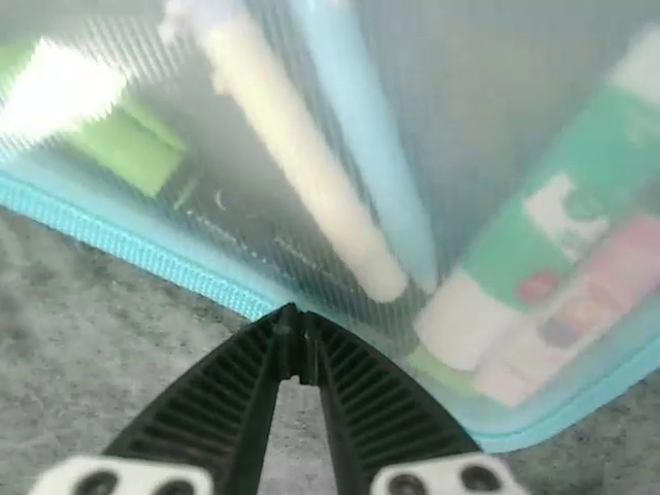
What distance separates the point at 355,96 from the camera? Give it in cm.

10.8 cm

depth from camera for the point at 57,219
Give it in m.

0.115 m

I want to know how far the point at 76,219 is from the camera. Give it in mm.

115 mm

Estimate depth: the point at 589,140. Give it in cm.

11.4 cm

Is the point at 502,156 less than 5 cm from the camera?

no

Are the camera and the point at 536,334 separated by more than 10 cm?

yes

